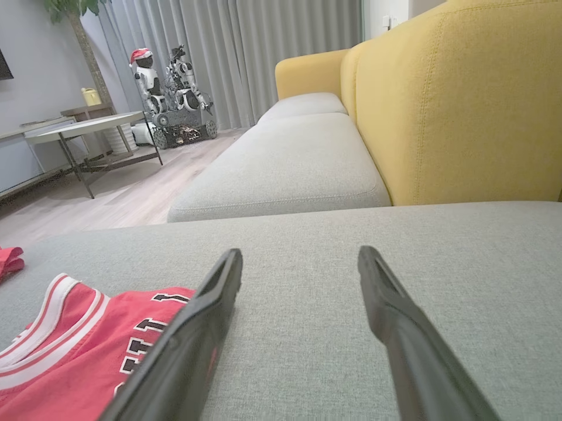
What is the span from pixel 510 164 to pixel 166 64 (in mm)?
4050

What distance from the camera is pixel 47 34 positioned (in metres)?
2.77

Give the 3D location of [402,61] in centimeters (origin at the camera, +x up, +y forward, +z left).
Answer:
(29.9, 58.4, -24.3)

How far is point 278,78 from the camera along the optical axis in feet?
9.51

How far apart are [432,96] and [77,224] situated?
73.00 inches

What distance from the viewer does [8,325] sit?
34.4cm

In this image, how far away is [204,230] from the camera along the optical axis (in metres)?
0.50

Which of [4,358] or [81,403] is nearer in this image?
[81,403]

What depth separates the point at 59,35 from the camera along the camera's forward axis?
2902mm

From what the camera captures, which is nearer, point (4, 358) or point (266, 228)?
point (4, 358)

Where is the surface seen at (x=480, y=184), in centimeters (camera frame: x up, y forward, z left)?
(5.0, 53.1, -38.0)

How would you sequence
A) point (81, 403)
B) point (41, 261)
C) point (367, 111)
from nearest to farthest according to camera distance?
point (81, 403), point (41, 261), point (367, 111)

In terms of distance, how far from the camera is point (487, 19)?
44.3 centimetres

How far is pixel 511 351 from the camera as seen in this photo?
0.21m

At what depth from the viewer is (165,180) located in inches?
86.72

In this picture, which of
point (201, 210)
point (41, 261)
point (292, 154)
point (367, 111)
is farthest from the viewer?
point (367, 111)

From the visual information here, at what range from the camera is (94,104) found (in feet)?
9.67

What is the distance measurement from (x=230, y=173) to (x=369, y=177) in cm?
36.8

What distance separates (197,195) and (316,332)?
0.57 meters

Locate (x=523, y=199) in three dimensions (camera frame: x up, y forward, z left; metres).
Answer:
(0.024, 0.532, -0.471)

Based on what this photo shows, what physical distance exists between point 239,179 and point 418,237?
0.51m

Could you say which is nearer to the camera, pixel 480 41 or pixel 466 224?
pixel 466 224

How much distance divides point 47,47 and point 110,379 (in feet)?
11.84
